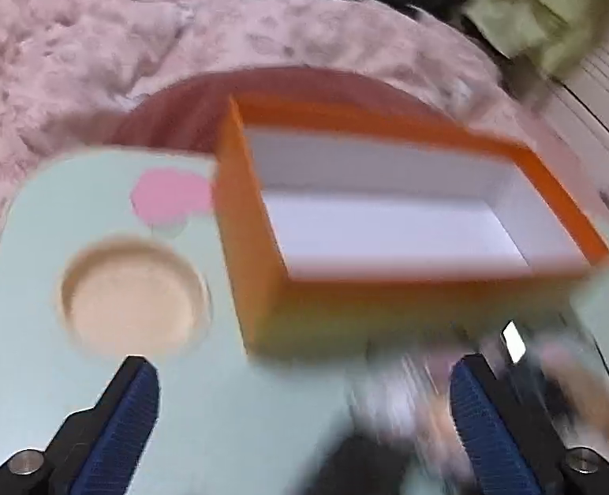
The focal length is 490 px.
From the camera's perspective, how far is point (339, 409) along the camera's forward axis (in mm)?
225

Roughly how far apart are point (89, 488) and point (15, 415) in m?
0.137

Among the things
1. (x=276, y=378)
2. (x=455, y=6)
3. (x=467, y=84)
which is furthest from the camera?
(x=455, y=6)

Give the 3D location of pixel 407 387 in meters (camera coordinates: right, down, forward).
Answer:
(0.045, 0.062, 0.206)

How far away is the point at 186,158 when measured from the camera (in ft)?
1.052

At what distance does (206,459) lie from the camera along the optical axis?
18.9 cm

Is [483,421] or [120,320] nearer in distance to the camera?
[483,421]

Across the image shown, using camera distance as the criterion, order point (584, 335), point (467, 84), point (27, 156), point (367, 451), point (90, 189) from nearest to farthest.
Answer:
1. point (367, 451)
2. point (90, 189)
3. point (584, 335)
4. point (27, 156)
5. point (467, 84)

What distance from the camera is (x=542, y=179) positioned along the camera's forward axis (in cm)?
33.9

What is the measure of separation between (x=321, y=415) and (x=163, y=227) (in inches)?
5.40

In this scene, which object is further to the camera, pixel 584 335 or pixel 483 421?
pixel 584 335

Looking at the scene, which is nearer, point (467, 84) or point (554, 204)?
point (554, 204)

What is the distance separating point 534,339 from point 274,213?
193 millimetres

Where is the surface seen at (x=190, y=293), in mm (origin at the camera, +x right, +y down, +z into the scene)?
(-60, 24, 252)

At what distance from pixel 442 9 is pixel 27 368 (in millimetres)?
1251

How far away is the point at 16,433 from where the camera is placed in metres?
0.166

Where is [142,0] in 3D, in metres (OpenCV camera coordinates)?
(-0.243, -0.368, 0.633)

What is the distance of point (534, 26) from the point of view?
99.4cm

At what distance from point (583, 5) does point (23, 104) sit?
3.711 ft

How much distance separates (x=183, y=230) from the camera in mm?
275

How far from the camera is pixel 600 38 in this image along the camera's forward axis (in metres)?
0.941

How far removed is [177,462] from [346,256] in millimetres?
161

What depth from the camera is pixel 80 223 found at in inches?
10.05
